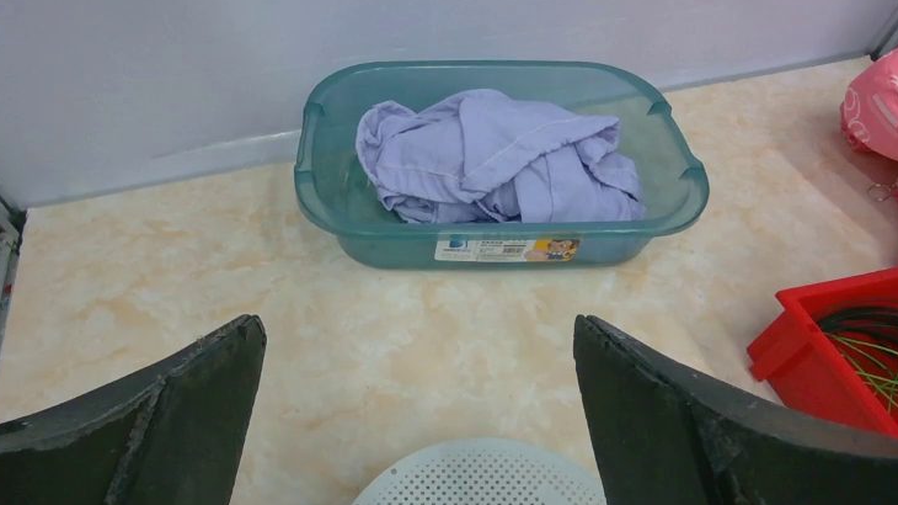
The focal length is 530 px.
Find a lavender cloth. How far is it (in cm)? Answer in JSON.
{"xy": [486, 159], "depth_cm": 48.3}
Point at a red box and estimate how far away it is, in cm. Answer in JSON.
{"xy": [812, 377], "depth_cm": 38.7}
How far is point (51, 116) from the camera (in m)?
0.518
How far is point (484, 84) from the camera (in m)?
0.590
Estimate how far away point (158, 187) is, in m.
0.570
